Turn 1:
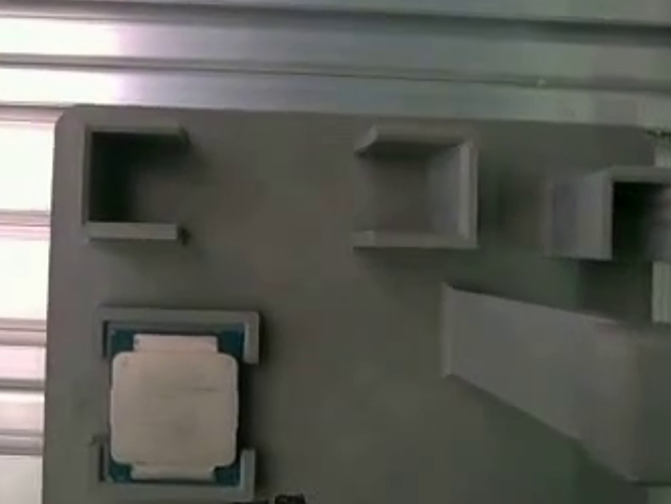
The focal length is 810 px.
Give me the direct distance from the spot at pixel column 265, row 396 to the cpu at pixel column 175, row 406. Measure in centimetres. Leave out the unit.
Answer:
3.5
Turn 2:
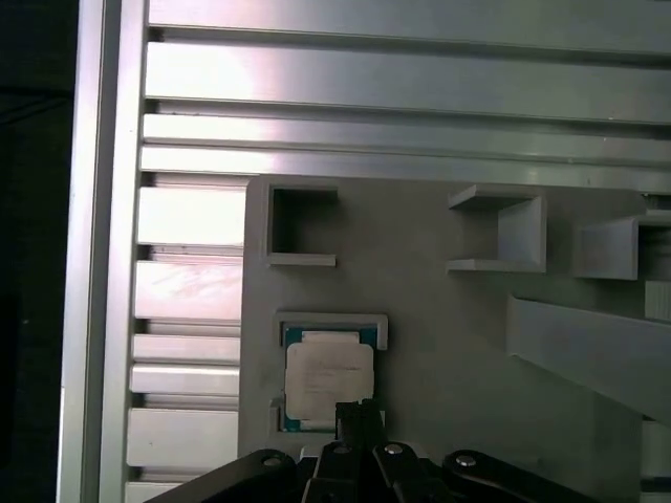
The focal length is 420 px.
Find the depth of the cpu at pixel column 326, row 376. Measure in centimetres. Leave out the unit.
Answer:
20.5
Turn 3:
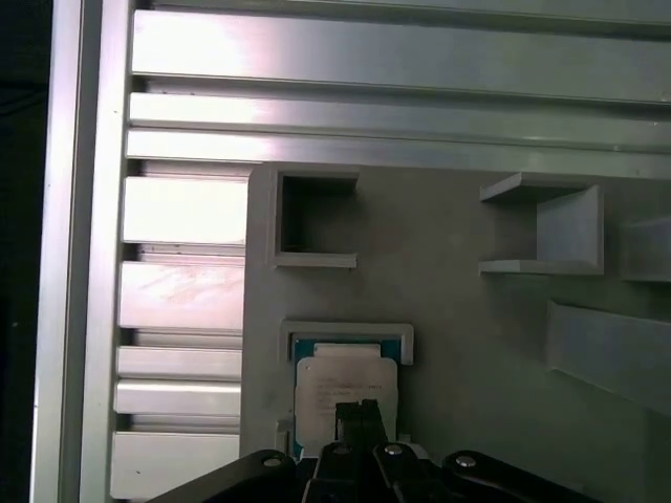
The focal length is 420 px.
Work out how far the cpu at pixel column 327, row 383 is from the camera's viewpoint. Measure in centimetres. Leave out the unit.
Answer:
17.4
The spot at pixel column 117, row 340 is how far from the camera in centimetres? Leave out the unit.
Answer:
19.6
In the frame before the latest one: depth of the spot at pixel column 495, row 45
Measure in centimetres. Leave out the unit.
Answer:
23.1
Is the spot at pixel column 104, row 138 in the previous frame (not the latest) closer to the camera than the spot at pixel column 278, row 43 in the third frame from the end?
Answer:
yes
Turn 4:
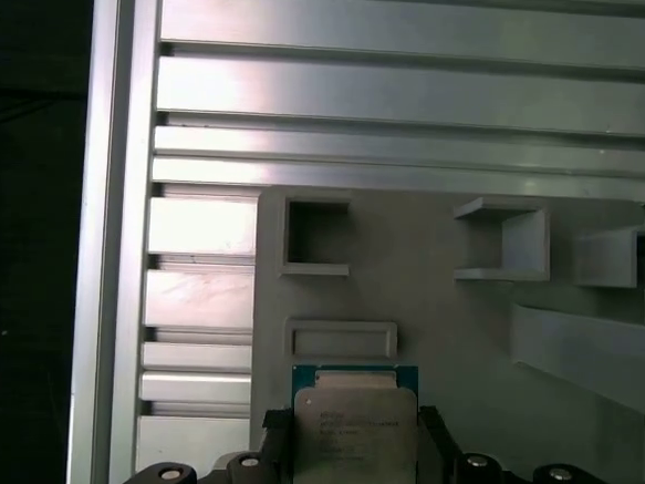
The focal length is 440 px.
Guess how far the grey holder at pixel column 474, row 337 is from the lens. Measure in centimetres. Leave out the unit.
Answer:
23.8
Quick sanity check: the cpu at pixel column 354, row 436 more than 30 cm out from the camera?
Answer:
no
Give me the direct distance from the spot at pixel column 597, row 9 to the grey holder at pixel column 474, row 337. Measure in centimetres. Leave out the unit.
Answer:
20.7
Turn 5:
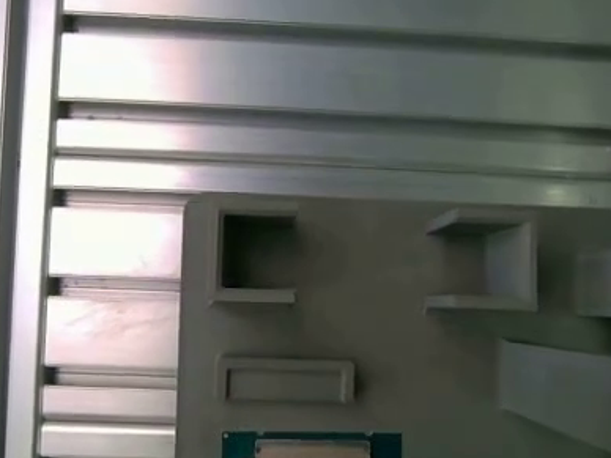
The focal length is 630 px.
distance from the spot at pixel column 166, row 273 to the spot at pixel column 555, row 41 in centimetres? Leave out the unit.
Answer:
21.1
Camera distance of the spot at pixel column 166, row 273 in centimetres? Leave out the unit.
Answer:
27.7
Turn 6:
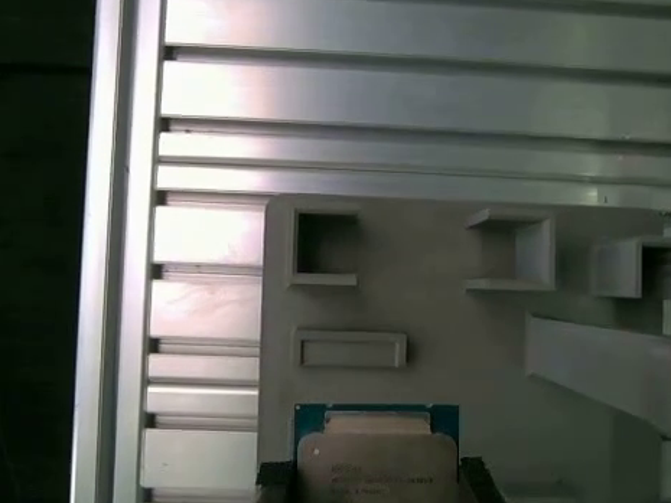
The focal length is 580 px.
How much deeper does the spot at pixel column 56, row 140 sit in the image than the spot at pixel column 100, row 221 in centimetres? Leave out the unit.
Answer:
83.7
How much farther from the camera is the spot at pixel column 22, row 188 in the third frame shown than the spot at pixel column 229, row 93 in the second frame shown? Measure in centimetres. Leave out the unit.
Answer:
78.3
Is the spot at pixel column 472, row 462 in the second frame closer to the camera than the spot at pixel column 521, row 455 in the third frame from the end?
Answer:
yes
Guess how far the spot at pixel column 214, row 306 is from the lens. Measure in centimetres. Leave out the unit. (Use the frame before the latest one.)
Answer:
27.0
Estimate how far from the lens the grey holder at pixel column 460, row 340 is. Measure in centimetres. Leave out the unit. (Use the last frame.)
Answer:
30.5
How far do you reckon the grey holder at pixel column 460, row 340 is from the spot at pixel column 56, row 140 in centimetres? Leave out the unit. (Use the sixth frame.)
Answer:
108.0
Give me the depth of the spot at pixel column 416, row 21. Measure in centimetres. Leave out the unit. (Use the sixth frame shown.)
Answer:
32.0
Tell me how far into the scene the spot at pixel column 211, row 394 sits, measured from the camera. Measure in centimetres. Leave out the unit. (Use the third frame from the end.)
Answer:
23.9
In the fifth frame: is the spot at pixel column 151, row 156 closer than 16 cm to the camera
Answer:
no
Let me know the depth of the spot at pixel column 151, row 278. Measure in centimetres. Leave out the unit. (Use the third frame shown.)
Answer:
19.6
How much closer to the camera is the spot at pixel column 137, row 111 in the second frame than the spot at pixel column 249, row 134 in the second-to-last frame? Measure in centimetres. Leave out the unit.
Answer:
6.3
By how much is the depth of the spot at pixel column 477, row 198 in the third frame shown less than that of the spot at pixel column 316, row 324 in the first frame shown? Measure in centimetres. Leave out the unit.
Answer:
9.7
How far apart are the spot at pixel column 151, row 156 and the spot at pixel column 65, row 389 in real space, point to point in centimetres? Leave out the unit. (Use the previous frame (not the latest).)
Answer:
11.2
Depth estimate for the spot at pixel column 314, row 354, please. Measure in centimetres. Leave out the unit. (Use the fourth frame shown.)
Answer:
22.7
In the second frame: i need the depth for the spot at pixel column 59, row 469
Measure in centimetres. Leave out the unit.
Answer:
22.1
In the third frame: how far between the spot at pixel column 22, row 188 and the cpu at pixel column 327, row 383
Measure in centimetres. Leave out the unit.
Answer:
115.2
